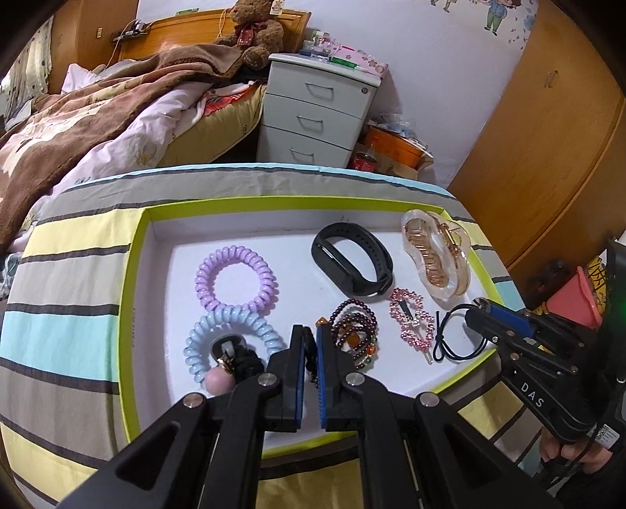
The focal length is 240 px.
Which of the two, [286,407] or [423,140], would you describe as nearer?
[286,407]

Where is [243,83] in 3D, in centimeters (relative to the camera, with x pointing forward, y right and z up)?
(70.7, -25.8, 72.5)

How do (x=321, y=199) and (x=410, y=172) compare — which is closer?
(x=321, y=199)

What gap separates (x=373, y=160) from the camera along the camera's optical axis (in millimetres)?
956

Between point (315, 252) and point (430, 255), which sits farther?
point (430, 255)

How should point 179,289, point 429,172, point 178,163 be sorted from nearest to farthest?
1. point 179,289
2. point 178,163
3. point 429,172

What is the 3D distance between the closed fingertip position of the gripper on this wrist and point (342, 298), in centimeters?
4.5

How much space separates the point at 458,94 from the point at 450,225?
1.239 m

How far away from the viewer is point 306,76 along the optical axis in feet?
2.095

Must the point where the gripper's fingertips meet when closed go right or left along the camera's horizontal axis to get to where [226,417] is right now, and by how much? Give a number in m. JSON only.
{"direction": "left", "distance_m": 0.024}

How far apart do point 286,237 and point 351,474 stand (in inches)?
6.78

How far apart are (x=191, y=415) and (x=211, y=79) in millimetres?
910

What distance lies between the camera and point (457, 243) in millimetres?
178

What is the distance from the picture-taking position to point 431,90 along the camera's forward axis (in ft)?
2.800

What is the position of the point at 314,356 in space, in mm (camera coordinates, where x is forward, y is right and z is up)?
(114, 3, -43)

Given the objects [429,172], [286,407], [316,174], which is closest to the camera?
[286,407]

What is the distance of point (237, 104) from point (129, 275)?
0.812m

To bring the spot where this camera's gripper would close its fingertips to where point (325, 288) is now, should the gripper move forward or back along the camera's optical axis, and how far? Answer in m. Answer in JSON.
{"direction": "forward", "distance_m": 0.037}

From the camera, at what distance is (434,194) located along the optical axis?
31.2 centimetres

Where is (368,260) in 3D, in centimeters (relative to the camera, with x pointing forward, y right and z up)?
(19.4, 4.8, 0.8)

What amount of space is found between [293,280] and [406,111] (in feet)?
4.190

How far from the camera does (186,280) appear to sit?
144mm

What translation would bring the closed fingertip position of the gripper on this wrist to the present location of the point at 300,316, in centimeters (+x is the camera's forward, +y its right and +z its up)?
(2.0, -0.5, 0.5)

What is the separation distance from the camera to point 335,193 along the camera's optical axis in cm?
24.1

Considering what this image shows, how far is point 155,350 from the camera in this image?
0.112 m

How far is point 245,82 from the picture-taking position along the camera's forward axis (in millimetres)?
717

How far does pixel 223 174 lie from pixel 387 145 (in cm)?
99.4
